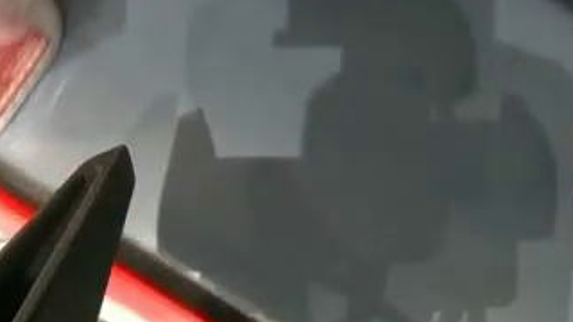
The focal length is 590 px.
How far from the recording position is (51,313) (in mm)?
87

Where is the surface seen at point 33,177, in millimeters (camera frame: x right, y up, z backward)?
(-75, -5, -179)

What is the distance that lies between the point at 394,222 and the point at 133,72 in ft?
0.296

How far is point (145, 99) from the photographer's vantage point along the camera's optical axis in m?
0.179

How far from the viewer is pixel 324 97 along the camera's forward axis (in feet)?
0.587

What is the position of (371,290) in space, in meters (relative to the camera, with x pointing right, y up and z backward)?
(0.026, -0.039, -0.176)

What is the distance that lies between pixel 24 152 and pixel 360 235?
103 mm

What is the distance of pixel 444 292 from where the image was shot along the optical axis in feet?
0.577

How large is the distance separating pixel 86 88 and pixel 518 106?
130mm

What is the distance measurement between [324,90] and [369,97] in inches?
0.54

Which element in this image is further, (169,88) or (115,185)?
(169,88)

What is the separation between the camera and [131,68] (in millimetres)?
180

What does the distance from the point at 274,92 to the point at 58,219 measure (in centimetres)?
9.1

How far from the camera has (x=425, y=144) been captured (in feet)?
0.584

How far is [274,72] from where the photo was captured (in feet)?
0.589

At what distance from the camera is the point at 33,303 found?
0.272 feet

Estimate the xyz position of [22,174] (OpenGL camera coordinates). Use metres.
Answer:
(-0.078, -0.004, -0.179)

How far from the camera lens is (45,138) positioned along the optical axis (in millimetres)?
179

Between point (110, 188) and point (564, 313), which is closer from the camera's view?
point (110, 188)

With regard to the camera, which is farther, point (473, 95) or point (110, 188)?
point (473, 95)

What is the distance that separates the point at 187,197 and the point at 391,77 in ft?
0.234
